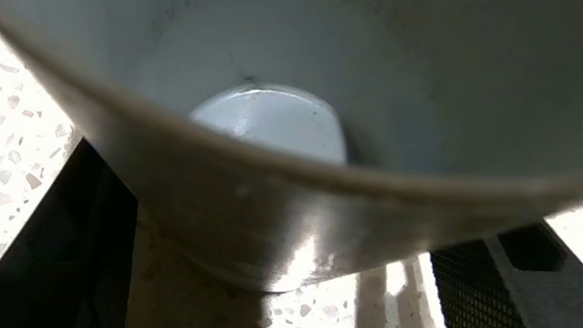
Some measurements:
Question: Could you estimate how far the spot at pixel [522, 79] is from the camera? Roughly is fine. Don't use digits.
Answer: Eighty-three millimetres.

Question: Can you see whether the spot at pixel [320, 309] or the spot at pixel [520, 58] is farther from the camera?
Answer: The spot at pixel [320, 309].

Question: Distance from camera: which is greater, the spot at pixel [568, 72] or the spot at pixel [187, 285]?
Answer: The spot at pixel [187, 285].

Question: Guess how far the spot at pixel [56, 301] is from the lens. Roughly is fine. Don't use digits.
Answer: Sixty-eight millimetres.

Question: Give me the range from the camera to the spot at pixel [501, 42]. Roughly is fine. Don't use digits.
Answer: Eighty-six millimetres.

